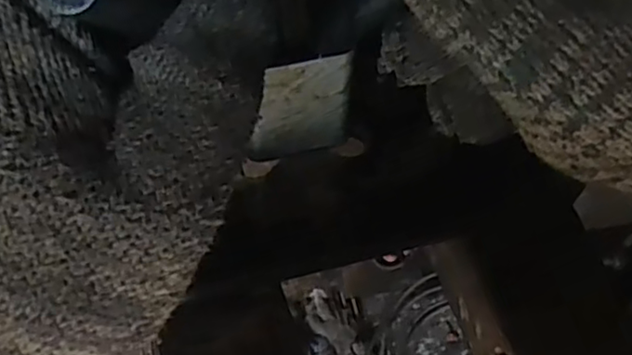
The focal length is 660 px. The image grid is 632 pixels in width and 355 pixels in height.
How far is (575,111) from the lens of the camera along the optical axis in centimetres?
15.9

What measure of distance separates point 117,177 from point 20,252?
0.078ft

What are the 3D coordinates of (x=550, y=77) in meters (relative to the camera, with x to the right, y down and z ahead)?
(0.055, -0.023, 0.155)

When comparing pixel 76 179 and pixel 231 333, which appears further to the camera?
pixel 231 333

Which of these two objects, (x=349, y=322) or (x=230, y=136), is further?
(x=349, y=322)

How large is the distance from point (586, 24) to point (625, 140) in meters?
0.034

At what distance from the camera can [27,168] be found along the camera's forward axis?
0.129m

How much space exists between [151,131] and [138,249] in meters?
0.026

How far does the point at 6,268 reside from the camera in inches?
5.14

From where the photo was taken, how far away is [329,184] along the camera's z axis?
25.8 centimetres

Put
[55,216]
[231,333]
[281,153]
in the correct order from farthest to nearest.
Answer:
[281,153] → [231,333] → [55,216]

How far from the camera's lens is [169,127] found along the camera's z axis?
5.62 inches

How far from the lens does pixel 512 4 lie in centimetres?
15.0

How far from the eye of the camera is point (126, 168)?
0.459 feet

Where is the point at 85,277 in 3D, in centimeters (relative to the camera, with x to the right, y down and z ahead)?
(-4.8, 2.1, 13.8)

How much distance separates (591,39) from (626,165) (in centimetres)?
3.8

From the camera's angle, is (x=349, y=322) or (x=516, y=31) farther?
(x=349, y=322)

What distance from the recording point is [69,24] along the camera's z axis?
13.5 centimetres

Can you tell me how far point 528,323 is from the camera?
0.769 feet

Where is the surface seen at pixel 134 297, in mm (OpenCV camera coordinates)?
(-40, 27, 146)

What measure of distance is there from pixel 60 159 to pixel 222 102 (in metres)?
0.036

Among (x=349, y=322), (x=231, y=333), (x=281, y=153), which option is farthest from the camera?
(x=349, y=322)
